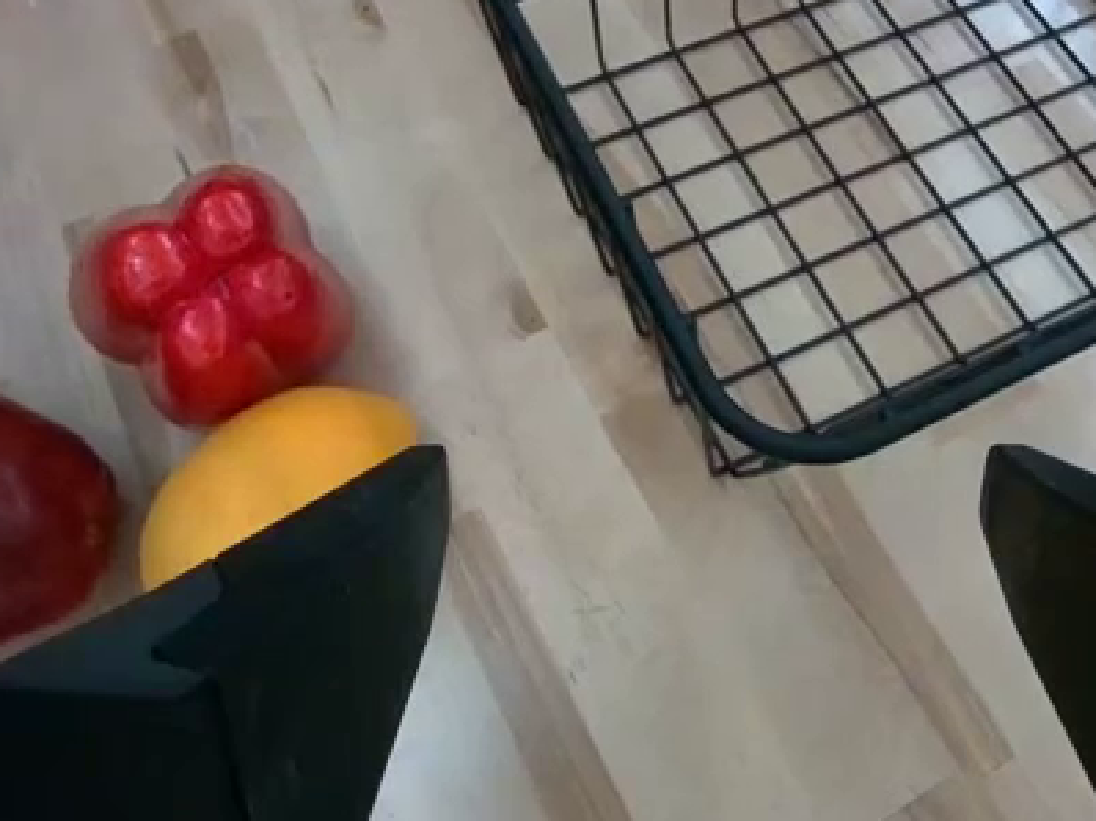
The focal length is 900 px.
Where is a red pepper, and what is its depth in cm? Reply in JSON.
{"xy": [207, 293], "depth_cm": 21.9}
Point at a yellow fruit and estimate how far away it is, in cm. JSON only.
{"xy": [318, 433], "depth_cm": 22.4}
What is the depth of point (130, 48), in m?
0.34
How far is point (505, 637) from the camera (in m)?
0.25
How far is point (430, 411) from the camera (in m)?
0.28
